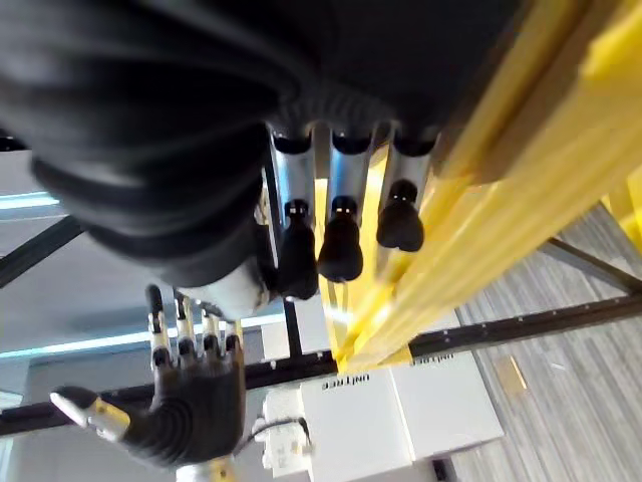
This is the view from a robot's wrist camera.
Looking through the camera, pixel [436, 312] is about 159 millimetres away.
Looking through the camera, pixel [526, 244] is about 116 millimetres away.
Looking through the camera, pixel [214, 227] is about 70 millimetres away.
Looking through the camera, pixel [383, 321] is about 160 millimetres away.
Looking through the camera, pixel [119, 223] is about 63 millimetres away.
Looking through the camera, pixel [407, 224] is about 81 millimetres away.
